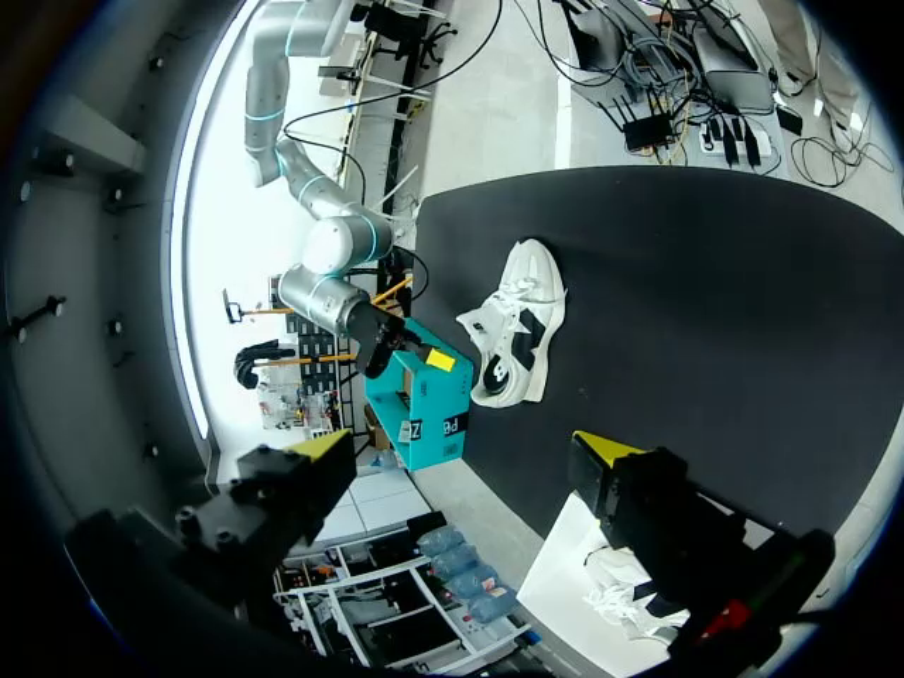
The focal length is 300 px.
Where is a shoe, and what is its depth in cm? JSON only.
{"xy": [513, 325], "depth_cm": 46.2}
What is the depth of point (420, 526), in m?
2.533
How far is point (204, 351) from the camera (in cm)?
247.2
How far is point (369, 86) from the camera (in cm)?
241.7
